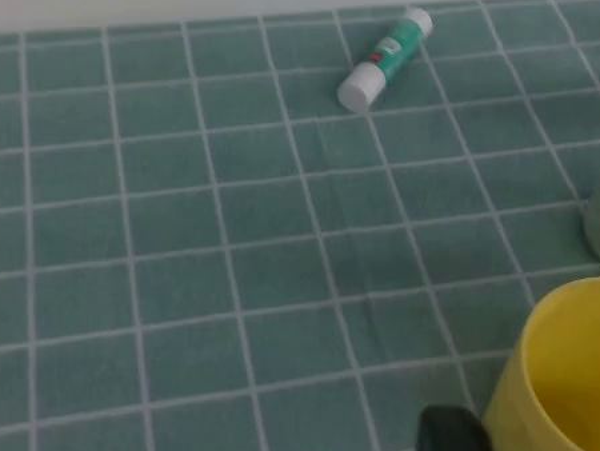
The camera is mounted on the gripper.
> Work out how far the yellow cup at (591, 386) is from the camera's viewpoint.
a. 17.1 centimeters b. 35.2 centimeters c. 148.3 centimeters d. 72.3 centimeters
b
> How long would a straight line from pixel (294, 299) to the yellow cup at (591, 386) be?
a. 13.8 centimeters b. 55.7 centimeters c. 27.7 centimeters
a
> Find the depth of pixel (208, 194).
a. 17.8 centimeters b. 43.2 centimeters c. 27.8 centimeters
b
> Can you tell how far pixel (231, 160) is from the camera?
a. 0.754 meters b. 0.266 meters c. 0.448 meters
c
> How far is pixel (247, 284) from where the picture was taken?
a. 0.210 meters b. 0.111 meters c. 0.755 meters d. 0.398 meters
d
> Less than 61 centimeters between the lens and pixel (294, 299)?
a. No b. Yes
b
